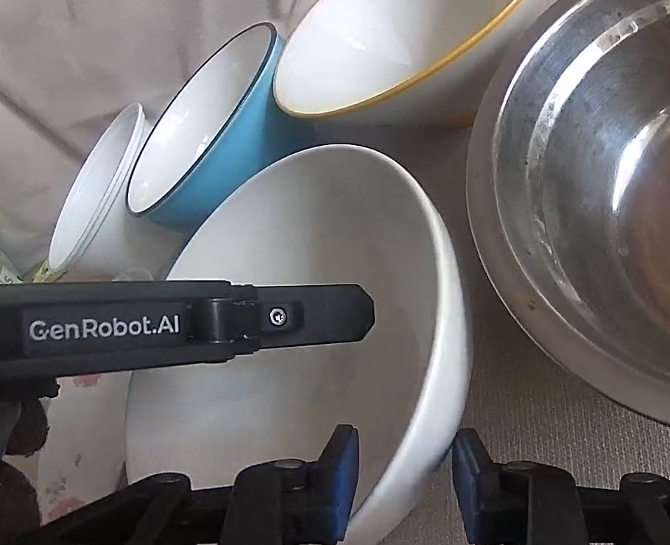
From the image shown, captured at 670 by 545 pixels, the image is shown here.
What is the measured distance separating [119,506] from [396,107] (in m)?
0.179

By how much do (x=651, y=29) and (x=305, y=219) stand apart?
0.487ft

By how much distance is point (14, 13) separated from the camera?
473mm

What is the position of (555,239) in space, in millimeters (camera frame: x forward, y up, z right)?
(163, 11, 69)

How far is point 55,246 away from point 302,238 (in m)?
0.326

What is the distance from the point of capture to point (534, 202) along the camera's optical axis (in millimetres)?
165

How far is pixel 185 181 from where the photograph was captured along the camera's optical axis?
27.5 cm

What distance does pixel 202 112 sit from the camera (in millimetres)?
376

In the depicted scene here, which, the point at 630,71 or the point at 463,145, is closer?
the point at 630,71

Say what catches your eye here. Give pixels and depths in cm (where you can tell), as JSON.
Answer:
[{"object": "white plate", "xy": [322, 255], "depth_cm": 20.0}, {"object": "white cup", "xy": [97, 203]}]

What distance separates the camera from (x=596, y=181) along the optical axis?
0.589ft

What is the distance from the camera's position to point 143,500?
3.25 inches

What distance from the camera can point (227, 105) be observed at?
37.2cm

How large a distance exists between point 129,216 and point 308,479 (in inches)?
12.40

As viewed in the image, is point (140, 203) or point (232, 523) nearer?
point (232, 523)

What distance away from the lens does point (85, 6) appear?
1.557 ft

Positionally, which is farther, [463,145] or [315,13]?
[315,13]

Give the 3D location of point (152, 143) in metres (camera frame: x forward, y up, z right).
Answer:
(0.371, 0.093, -0.131)
